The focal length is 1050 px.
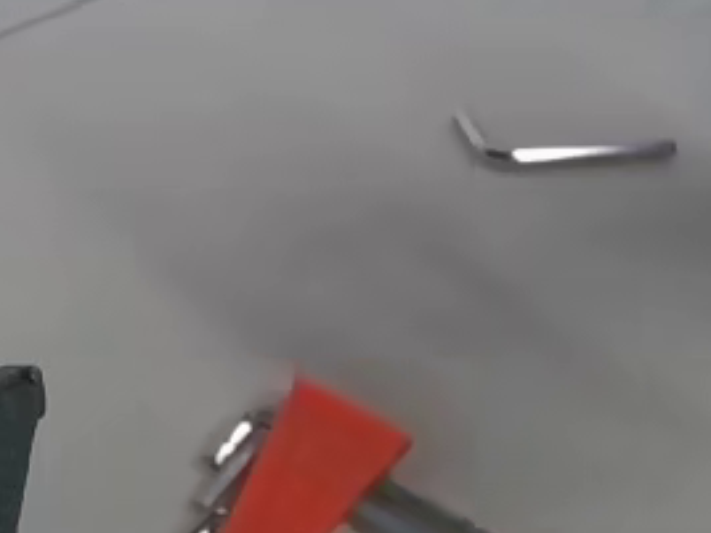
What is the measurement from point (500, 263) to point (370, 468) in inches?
3.39

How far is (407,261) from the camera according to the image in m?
0.281

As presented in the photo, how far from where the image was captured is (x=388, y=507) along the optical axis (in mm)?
222

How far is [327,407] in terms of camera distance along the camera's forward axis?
22.7 cm

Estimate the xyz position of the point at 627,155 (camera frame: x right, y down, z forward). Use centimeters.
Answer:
(8.5, -3.5, 33.3)

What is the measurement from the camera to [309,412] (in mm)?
225

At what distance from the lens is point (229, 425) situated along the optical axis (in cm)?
23.5

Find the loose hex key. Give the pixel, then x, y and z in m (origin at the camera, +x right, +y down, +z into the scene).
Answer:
[555,157], at (0.062, -0.033, 0.325)

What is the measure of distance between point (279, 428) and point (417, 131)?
0.438ft

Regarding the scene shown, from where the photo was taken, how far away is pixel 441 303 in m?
0.271

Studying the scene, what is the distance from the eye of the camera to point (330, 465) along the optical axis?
0.722 feet

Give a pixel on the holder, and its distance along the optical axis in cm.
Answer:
(311, 473), 21.8 cm

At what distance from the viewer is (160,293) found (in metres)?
0.258

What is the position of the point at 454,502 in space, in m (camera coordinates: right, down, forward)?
(0.022, 0.052, 0.229)
